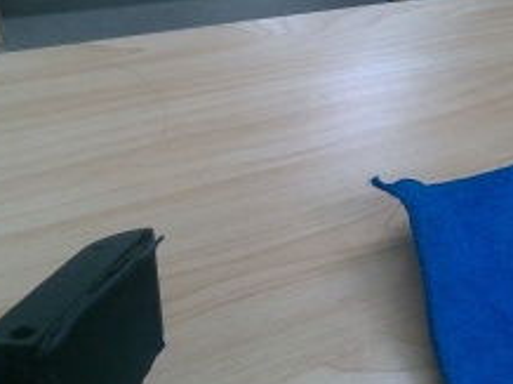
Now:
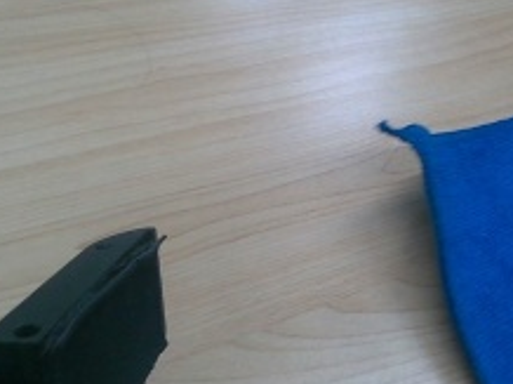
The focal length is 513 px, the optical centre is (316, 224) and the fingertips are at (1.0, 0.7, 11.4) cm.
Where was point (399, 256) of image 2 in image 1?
[399, 315]
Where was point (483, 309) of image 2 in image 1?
[470, 352]
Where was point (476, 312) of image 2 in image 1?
[462, 354]
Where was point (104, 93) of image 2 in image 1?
[124, 151]
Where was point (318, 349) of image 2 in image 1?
out of view
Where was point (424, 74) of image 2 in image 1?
[430, 125]
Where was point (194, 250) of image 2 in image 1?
[203, 309]
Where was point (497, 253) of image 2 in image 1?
[489, 297]
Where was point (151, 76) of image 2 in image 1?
[168, 133]
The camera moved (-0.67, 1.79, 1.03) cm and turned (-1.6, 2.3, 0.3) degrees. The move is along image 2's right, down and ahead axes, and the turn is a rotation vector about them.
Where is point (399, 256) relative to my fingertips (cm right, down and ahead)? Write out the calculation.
Same point in image 1: (399, 315)
Lens distortion: small
With the camera's turn undone = (399, 315) rotated by (1.6, -2.3, -0.3) degrees = (378, 299)
Disparity in y = 299 - 256 = 43 px
Pixels from centre = 299 - 224 = 75 px
Depth = (focal length * move down - pixels from centre * move ahead) / disparity = (513 * 1.79 - 75 * 1.03) / 43 = (918.27 - 77.25) / 43 = 841.02 / 43 = 19.6 cm
Right of the camera = (x - centre x) * depth / focal length = (399 - 316) * 19.6 / 513 = 3.2 cm
Down from the camera = (y - centre y) * depth / focal length = (256 - 224) * 19.6 / 513 = 1.2 cm
From the fingertips = (right, down, depth) - fingertips = (3.2, 1.2, 19.6) - (1.0, 0.7, 11.4) = (2.2, 0.5, 8.2) cm
If I closed now, would that point be between the fingertips? no
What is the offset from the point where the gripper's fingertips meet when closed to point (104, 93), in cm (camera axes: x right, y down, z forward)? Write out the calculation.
Same point in image 1: (124, 151)
Lens distortion: small
With the camera's turn undone = (124, 151) rotated by (1.6, -2.3, -0.3) degrees = (99, 136)
Disparity in y = 136 - 93 = 43 px
Pixels from centre = 136 - 224 = -88 px
Depth = (focal length * move down - pixels from centre * move ahead) / disparity = (513 * 1.79 - (-88) * 1.03) / 43 = (918.27 - (-90.64)) / 43 = 1008.91 / 43 = 23.5 cm
Right of the camera = (x - centre x) * depth / focal length = (104 - 316) * 23.5 / 513 = -9.7 cm
Down from the camera = (y - centre y) * depth / focal length = (93 - 224) * 23.5 / 513 = -6.0 cm
From the fingertips = (right, down, depth) - fingertips = (-9.7, -6.0, 23.5) - (1.0, 0.7, 11.4) = (-10.7, -6.7, 12.1) cm
If I closed now, would that point be between the fingertips? no
